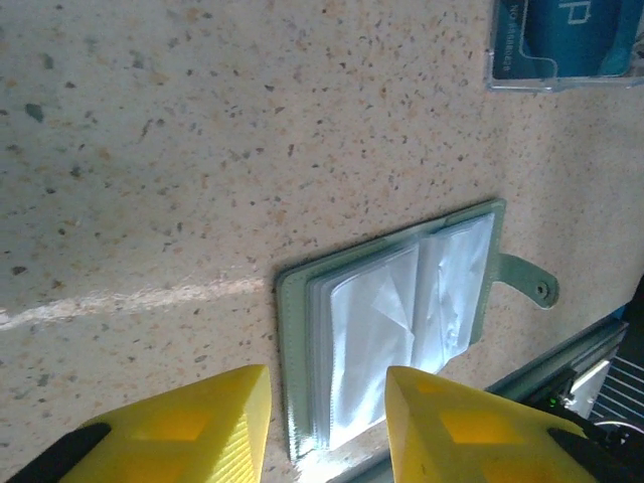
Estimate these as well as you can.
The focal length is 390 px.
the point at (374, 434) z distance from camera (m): 0.240
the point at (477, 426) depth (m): 0.069
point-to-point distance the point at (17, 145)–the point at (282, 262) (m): 0.088
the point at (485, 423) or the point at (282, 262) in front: point at (485, 423)
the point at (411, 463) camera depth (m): 0.068
